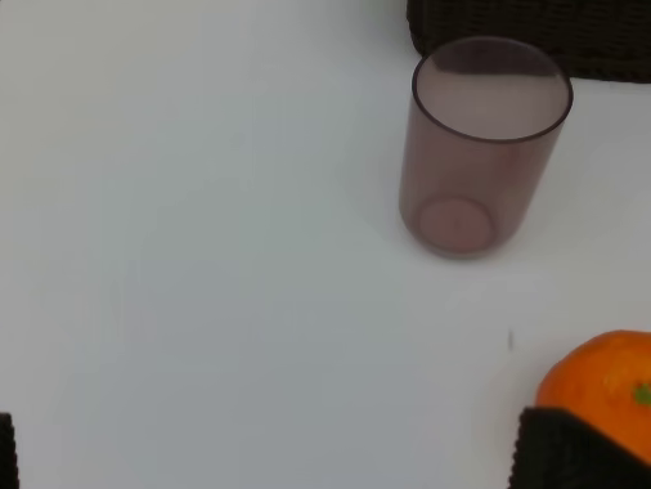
* **the orange side relative to gripper (left/right):** Right.
* **the cup horizontal side vs hand:** Right.
* **forward distance from the fingertips along the approach axis to the cup:** 10.2 inches.
* **the orange depth estimate:** 11.3 inches.
